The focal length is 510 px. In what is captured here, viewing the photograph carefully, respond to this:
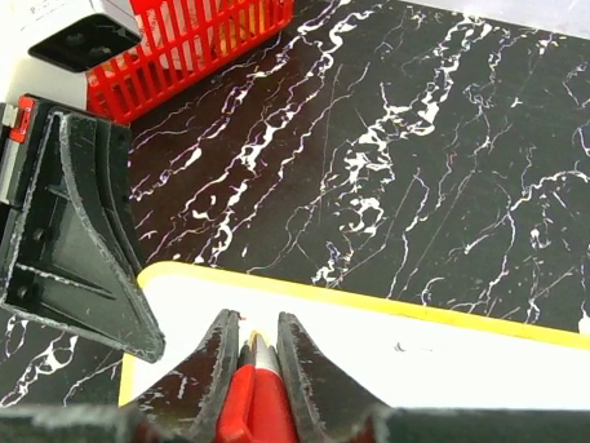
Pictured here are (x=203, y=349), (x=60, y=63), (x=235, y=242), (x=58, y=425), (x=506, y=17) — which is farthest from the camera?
(x=506, y=17)

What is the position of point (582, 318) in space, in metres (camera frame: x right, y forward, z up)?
(0.208, 0.369, -0.070)

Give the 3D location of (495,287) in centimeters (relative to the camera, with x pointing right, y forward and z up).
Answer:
(15.3, 39.1, -5.1)

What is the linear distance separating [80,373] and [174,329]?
7.14 inches

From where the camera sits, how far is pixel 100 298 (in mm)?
235

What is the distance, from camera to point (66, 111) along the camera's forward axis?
227 millimetres

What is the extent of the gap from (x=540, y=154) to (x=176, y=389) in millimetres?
466

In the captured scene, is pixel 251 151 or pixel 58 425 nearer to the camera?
pixel 58 425

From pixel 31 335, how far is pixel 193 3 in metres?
0.347

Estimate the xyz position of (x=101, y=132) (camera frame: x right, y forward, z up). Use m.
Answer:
(-0.098, 0.254, 0.045)

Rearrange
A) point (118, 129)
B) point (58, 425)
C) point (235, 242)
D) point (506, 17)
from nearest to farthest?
point (58, 425) < point (118, 129) < point (235, 242) < point (506, 17)

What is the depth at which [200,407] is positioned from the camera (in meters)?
0.078

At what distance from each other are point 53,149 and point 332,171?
29.3 centimetres

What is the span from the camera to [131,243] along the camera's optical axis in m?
0.254

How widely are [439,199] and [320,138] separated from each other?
133 millimetres

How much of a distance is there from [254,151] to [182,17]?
5.93 inches

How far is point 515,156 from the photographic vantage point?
47.5cm

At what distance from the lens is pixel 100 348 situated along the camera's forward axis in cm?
38.1

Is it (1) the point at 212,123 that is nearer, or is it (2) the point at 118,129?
(2) the point at 118,129

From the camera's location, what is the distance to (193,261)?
1.401 feet

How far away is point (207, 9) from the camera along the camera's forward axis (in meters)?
0.528

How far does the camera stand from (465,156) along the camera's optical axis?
0.480m

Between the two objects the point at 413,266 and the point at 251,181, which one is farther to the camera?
the point at 251,181
